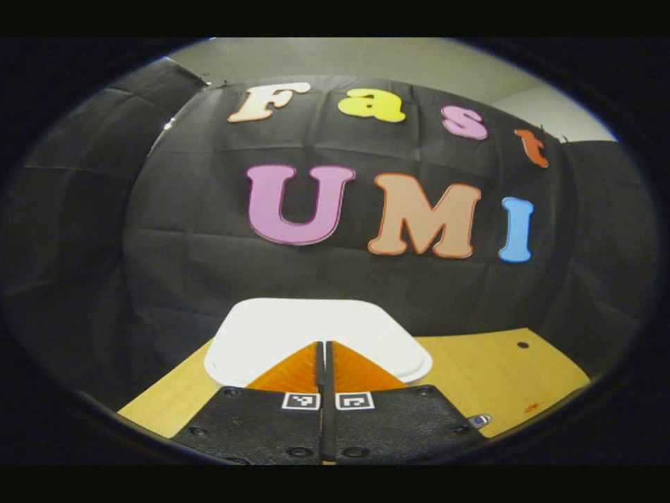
Would the spot at x=343, y=390 be farther from the viewpoint than the spot at x=176, y=121?
A) Yes
B) No
=> B
What distance is the spot at x=219, y=101 from the camera at?
A) 109.2 cm
B) 59.4 cm
C) 32.3 cm
D) 200.7 cm
=> B
From the spot at x=219, y=101, how far is the spot at x=356, y=118?
A) 56.9 cm
B) 28.3 cm
C) 114.3 cm
=> A
What's the range from the camera to the spot at x=356, y=118?
A) 58.7 cm
B) 82.6 cm
=> A
Say the depth of the spot at x=422, y=342.
A) 64.5 cm
B) 107.4 cm
=> A
